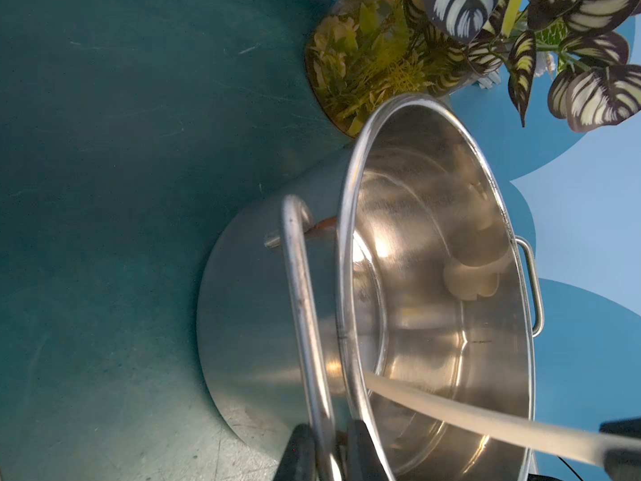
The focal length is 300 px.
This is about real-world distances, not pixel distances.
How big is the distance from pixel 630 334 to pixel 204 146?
800 mm

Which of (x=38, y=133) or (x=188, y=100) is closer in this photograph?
(x=38, y=133)

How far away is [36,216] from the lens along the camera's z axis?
185 millimetres

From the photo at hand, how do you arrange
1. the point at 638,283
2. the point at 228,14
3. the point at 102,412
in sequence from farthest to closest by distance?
the point at 638,283 > the point at 228,14 > the point at 102,412

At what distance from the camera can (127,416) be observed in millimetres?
196

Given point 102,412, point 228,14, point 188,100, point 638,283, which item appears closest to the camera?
point 102,412

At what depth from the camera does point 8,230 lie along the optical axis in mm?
176

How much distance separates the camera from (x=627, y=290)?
54.9 cm

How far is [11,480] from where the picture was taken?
0.525 ft

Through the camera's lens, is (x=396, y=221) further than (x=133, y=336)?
Yes

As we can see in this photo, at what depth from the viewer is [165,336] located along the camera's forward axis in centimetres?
21.7

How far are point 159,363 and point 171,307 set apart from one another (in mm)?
36

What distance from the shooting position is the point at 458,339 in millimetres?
304

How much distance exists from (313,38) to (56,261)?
322 millimetres

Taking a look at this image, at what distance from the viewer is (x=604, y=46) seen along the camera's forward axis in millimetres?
219

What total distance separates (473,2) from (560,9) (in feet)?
0.21

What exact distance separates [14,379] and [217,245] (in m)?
0.13

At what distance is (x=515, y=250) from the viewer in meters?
0.27

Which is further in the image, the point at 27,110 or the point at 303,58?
the point at 303,58

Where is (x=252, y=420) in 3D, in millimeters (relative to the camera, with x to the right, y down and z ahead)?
(-43, 108, 191)

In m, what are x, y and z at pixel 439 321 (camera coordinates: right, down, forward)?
(0.129, 0.083, 0.317)

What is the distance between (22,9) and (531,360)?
44.4 cm

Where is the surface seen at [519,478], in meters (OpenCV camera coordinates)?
(0.154, 0.172, 0.220)
